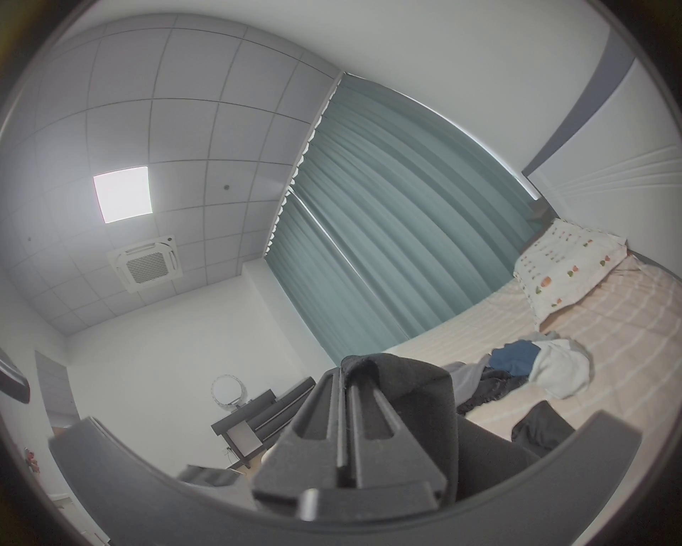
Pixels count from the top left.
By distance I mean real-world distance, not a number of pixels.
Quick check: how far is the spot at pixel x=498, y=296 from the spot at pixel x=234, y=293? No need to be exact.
Roughly 3.8 meters.
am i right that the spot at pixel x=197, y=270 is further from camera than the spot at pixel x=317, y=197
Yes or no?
Yes.
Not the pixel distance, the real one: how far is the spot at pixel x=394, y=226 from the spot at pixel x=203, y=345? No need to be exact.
Roughly 3.3 meters.
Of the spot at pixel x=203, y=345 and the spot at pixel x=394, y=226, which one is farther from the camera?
The spot at pixel x=203, y=345.
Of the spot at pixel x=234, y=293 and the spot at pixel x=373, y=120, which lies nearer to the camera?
The spot at pixel x=373, y=120.
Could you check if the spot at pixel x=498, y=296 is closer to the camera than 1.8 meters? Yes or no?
Yes.
